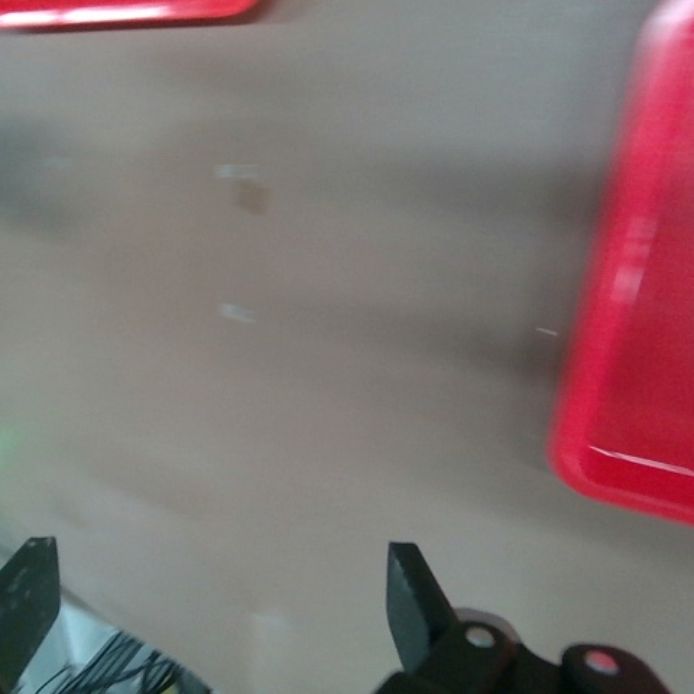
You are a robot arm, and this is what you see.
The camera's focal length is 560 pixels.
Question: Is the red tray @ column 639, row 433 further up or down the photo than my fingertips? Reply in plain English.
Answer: The red tray @ column 639, row 433 is further up in the photo.

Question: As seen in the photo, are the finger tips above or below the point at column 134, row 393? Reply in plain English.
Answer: In the photo, the finger tips are below the point at column 134, row 393.

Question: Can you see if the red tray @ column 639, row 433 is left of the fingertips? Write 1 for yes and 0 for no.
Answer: 0

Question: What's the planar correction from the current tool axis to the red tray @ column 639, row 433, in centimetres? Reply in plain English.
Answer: It's 28.7cm right and 2.9cm down.

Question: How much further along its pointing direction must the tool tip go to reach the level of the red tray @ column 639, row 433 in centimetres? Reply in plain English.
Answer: Something like 23.7cm.

